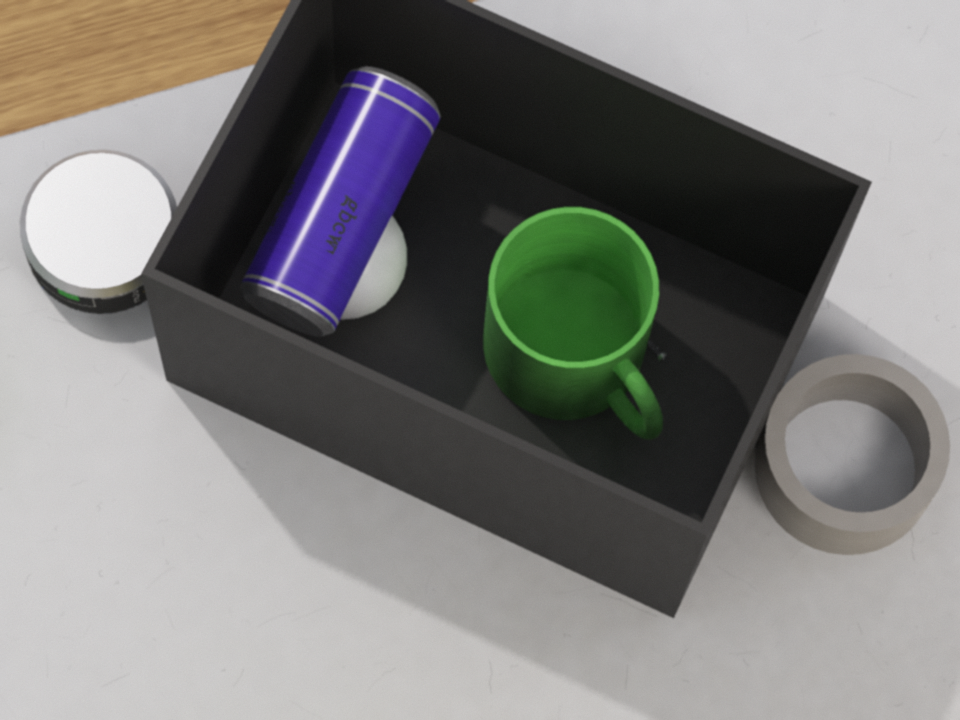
Input: depth from camera for the spot at pixel <40, 469>
(Unit: feet)
Output: 5.1
Input: Let me know the depth of the can at <340, 201>. (Unit: feet)
Output: 4.9
Input: Next, the distance between the can at <340, 201> and the mug at <573, 314>. (Unit: feet)
Output: 0.6
